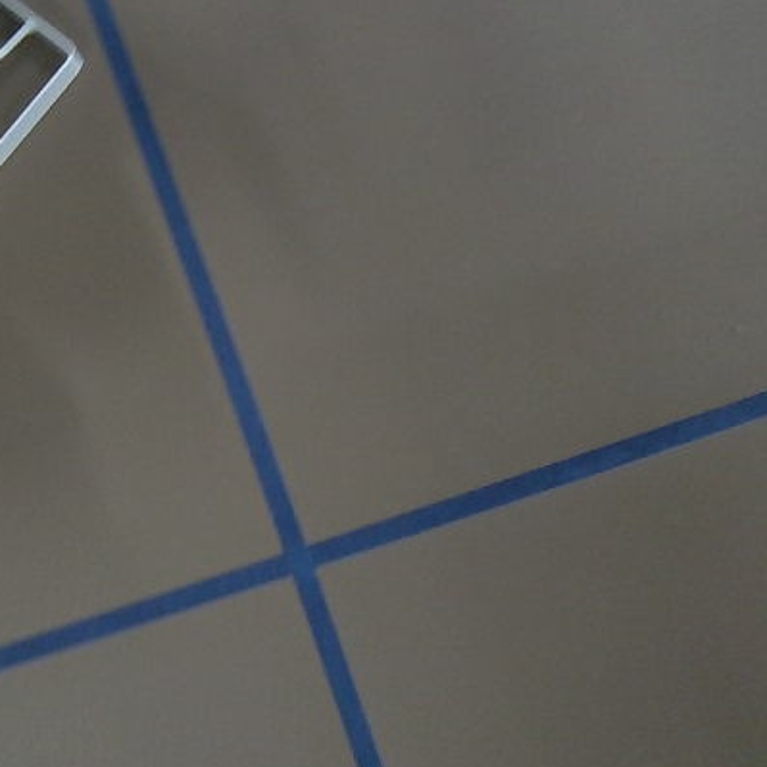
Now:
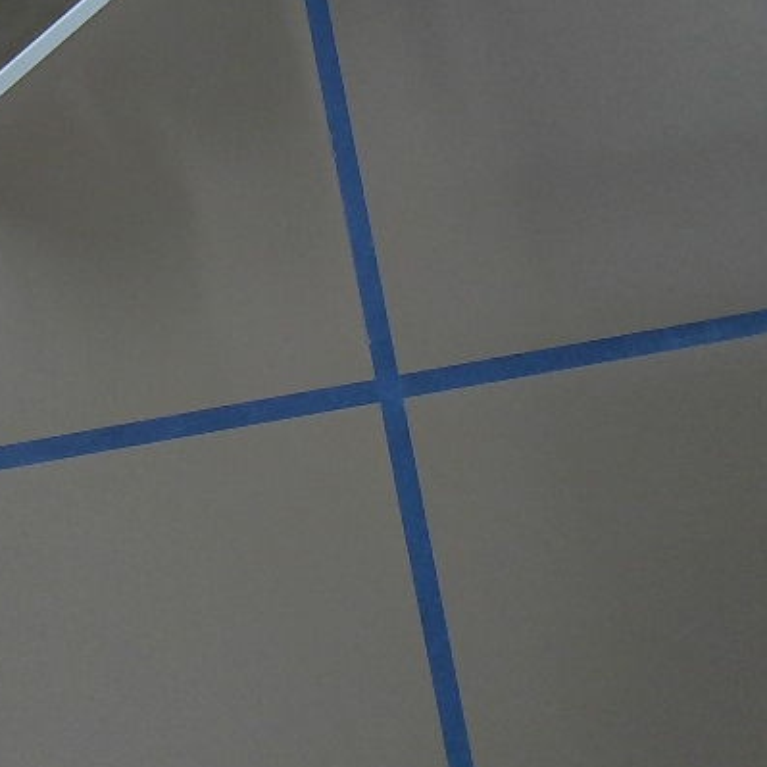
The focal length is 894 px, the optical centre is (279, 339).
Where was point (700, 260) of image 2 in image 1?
[587, 386]
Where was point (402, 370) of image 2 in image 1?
[309, 539]
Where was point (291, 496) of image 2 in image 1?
[217, 687]
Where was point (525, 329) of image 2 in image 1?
[424, 482]
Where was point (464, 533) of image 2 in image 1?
[393, 697]
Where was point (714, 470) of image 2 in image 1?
[630, 595]
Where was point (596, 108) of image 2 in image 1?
[462, 247]
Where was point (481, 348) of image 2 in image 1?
[383, 508]
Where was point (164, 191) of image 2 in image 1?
[45, 396]
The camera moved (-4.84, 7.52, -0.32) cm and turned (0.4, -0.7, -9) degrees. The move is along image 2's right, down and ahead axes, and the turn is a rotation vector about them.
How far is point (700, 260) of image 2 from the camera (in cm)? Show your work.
Match in image 1: (587, 386)
Lens distortion: small
With the camera's turn undone = (587, 386) rotated by (-0.4, 0.7, 9) degrees = (588, 441)
Parallax in y = 441 - 260 = 181 px
Pixels from centre = 441 - 339 = 102 px
Depth = (focal length * move down - pixels from centre * move ahead) / parallax = (894 * 7.52 - 102 * (-0.32)) / 181 = (6722.88 - (-32.64)) / 181 = 6755.52 / 181 = 37.3 cm
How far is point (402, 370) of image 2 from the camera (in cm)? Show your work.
Match in image 1: (309, 539)
Lens distortion: small
With the camera's turn undone = (309, 539) rotated by (-0.4, 0.7, 9) degrees = (288, 549)
Parallax in y = 549 - 370 = 179 px
Pixels from centre = 549 - 339 = 210 px
Depth = (focal length * move down - pixels from centre * move ahead) / parallax = (894 * 7.52 - 210 * (-0.32)) / 179 = (6722.88 - (-67.2)) / 179 = 6790.08 / 179 = 37.9 cm
